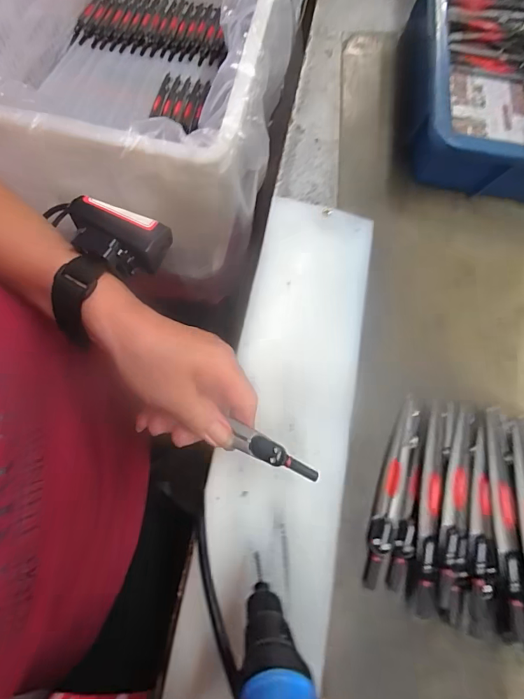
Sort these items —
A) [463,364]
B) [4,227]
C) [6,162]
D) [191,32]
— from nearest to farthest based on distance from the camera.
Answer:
[4,227] < [6,162] < [463,364] < [191,32]

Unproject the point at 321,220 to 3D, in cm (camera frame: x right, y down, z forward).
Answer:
(5.0, -12.0, 35.3)

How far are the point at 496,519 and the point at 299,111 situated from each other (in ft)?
1.228

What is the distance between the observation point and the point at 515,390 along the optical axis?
0.362 m

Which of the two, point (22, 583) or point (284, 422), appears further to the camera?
point (284, 422)

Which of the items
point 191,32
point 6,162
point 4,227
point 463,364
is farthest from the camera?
point 191,32

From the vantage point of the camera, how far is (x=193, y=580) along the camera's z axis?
30.2 centimetres

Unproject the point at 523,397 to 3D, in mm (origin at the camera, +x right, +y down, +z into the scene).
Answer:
(199, 29, 361)

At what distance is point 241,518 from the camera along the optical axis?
311mm

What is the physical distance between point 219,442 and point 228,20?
360 mm

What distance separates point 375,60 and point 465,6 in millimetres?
99

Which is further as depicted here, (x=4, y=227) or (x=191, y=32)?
(x=191, y=32)

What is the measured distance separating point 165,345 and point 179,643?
0.612 ft

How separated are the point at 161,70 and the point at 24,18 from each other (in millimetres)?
190

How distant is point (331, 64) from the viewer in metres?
0.399

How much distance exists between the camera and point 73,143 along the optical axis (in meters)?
0.255

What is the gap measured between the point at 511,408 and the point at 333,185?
0.235 m

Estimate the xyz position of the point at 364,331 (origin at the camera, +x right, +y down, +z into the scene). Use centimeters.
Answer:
(8.2, -2.2, 35.5)

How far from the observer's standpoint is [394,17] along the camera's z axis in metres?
0.414

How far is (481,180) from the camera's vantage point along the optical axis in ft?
1.153

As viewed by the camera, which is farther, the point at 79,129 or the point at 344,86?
the point at 344,86

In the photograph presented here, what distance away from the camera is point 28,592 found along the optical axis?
0.245m

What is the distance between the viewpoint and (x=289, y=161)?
0.372m
